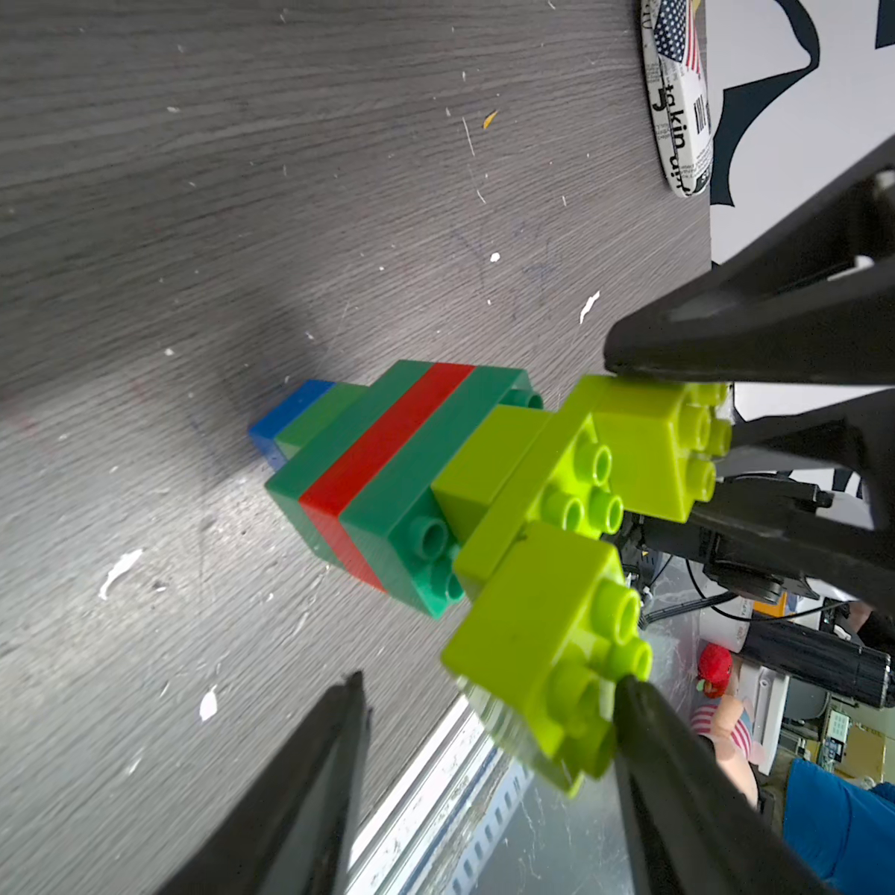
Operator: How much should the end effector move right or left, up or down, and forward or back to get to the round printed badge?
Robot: Go 15.2 centimeters to the right, 12.6 centimeters up and 38.1 centimeters forward.
